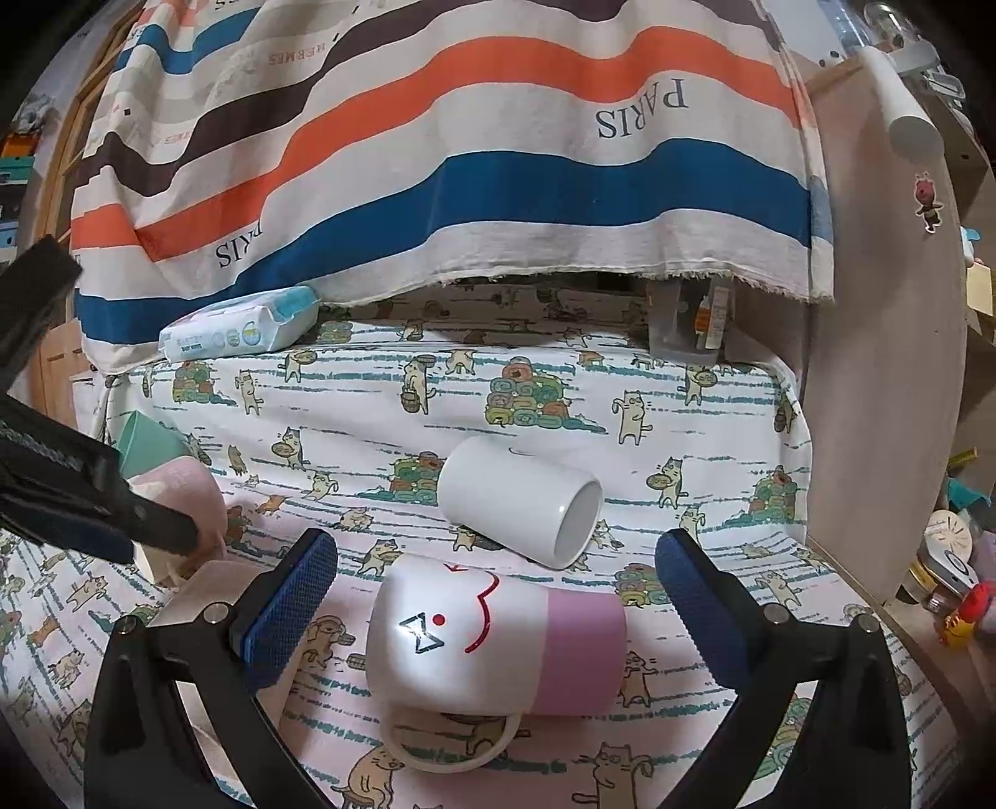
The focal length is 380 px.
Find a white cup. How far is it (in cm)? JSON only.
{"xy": [537, 506], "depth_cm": 26.5}
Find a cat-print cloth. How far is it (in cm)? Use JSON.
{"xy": [337, 434], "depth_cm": 36.4}
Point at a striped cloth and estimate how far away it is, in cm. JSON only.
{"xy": [371, 150], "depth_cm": 31.2}
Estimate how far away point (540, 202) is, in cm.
28.6
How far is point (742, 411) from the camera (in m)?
0.338
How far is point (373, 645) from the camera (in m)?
0.130
